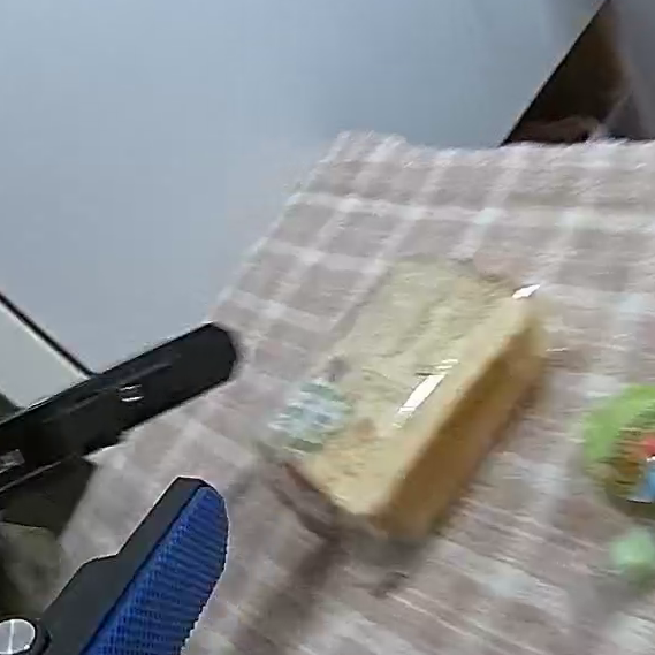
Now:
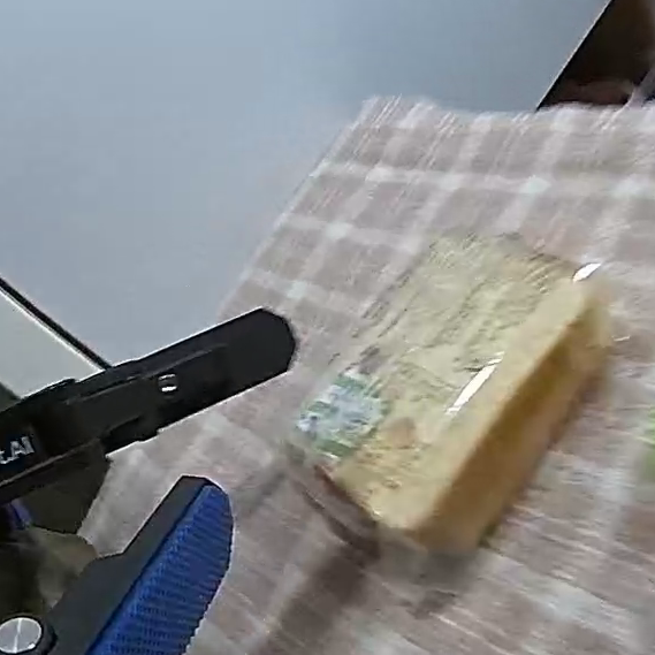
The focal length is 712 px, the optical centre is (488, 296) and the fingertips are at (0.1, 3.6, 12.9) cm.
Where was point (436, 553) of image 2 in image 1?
[393, 539]
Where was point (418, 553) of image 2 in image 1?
[377, 538]
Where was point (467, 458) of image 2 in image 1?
[419, 452]
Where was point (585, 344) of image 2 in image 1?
[524, 356]
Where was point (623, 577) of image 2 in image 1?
[556, 558]
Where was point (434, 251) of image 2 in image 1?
[396, 273]
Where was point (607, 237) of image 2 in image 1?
[551, 262]
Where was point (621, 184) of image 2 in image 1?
[565, 215]
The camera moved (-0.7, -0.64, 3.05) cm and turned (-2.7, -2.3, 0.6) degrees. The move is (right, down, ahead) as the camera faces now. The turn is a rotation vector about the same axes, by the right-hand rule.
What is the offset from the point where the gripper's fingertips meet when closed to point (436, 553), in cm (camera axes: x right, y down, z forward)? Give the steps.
In image 1: (393, 539)
Lens distortion: small
Without the rotation = (393, 539) rotated by (2.7, 2.3, -0.6) degrees = (425, 502)
Disparity in y = 502 - 553 = -51 px
Pixels from centre = 502 - 296 = 206 px
Depth = (focal length * move down - pixels from centre * move ahead) / disparity = (712 * (-0.64) - 206 * 3.05) / (-51) = (-455.68 - 628.3) / (-51) = -1083.98 / (-51) = 21.3 cm
Right of the camera ≈ -1.6 cm
Down from the camera ≈ 8.0 cm
From the fingertips = (right, down, depth) - fingertips = (-1.6, 8.0, 21.3) - (0.1, 3.6, 12.9) = (-1.7, 4.4, 8.4) cm
Between the fingers? no
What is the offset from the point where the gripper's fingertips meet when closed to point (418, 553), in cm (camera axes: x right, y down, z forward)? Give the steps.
In image 1: (377, 538)
Lens distortion: noticeable, but triangulation still works here
Without the rotation = (377, 538) rotated by (2.7, 2.3, -0.6) degrees = (410, 501)
Disparity in y = 501 - 553 = -52 px
Pixels from centre = 501 - 296 = 205 px
Depth = (focal length * move down - pixels from centre * move ahead) / disparity = (712 * (-0.64) - 205 * 3.05) / (-52) = (-455.68 - 625.25) / (-52) = -1080.93 / (-52) = 20.8 cm
Right of the camera ≈ -2.2 cm
Down from the camera ≈ 7.9 cm
From the fingertips = (right, down, depth) - fingertips = (-2.2, 7.9, 20.8) - (0.1, 3.6, 12.9) = (-2.3, 4.3, 7.9) cm
Between the fingers? no
